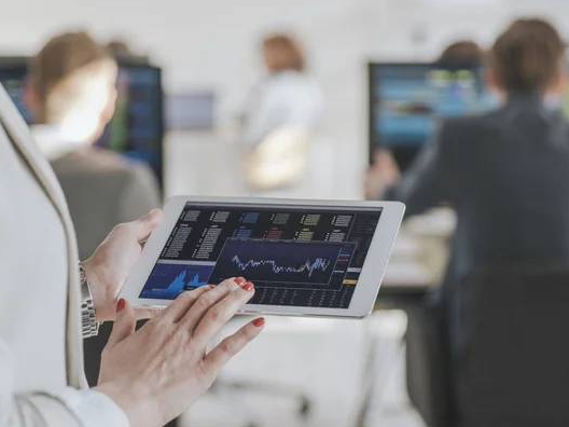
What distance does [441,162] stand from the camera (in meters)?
2.33

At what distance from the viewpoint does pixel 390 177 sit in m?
2.80

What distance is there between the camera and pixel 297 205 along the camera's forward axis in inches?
37.1

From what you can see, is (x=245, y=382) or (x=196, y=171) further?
(x=196, y=171)

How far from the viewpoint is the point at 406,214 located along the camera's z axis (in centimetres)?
242

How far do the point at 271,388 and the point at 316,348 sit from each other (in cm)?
63

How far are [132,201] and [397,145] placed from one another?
3.37ft

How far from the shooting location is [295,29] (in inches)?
308

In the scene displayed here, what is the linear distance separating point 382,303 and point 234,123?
432 centimetres

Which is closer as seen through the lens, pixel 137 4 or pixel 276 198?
pixel 276 198

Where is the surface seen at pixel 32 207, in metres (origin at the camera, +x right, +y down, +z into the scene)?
(-0.18, 0.00, 0.75)

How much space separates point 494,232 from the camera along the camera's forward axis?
228 cm

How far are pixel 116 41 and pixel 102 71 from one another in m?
1.07

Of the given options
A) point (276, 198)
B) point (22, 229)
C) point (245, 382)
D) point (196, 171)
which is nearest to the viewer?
point (22, 229)

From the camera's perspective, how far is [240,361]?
3972mm

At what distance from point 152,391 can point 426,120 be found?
2.20 metres

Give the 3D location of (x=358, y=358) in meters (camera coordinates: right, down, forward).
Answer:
(0.28, 0.54, 4.01)

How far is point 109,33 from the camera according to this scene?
25.6 feet

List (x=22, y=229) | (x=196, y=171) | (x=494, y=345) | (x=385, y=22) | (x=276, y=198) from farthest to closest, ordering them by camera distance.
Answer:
(x=385, y=22) → (x=196, y=171) → (x=494, y=345) → (x=276, y=198) → (x=22, y=229)

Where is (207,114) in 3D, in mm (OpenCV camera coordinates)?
(-485, -620, 6741)

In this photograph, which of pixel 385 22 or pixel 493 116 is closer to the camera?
pixel 493 116

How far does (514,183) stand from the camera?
7.40 ft

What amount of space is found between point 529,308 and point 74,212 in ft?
2.74
